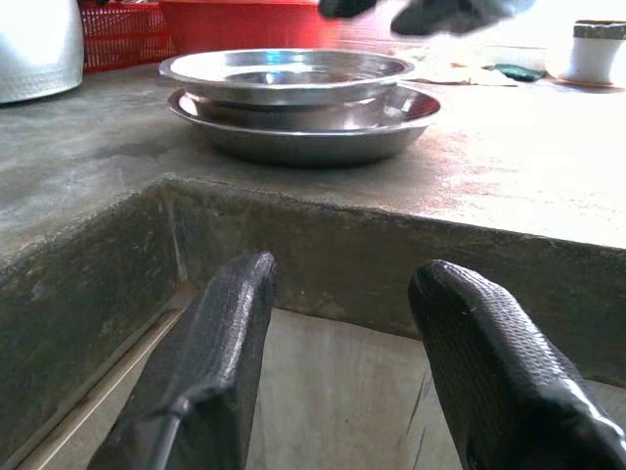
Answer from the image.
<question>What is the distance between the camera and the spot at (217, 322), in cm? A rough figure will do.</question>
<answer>Looks like 7 cm.</answer>
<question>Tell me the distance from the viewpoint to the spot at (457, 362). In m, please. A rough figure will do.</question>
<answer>0.07 m, roughly.</answer>
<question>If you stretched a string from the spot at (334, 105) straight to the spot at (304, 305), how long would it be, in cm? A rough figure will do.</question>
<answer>The distance is about 11 cm.</answer>
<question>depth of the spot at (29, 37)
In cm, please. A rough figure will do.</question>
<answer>Its depth is about 34 cm.</answer>
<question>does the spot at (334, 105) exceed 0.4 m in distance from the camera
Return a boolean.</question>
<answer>False</answer>
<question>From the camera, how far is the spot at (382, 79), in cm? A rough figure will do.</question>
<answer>Its depth is about 21 cm.</answer>
